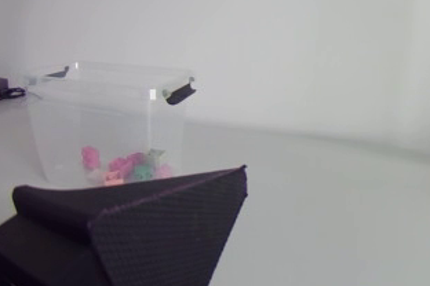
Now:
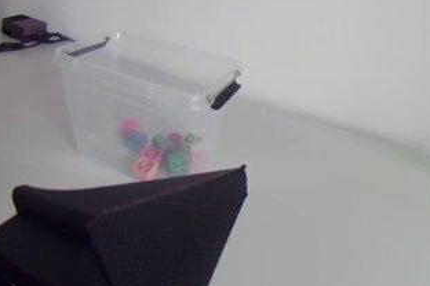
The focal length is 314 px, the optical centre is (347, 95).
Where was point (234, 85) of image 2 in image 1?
[189, 89]
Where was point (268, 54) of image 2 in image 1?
[220, 75]
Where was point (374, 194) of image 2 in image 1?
[344, 183]
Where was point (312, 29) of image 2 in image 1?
[258, 44]
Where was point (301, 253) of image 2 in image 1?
[278, 241]
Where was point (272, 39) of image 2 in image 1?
[222, 60]
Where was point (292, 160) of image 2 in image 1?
[258, 165]
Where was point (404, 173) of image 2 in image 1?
[372, 163]
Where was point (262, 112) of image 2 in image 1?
[223, 131]
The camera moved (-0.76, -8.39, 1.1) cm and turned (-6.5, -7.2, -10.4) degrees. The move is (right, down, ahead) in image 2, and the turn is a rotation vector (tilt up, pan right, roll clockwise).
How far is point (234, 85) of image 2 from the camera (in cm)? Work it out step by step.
Match in image 1: (189, 89)
Lens distortion: too large to triangulate
Depth by eye ≈ 44.5 cm
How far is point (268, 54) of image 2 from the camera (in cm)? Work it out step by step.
Match in image 1: (220, 75)
Lens distortion: too large to triangulate
Depth by eye ≈ 77.7 cm
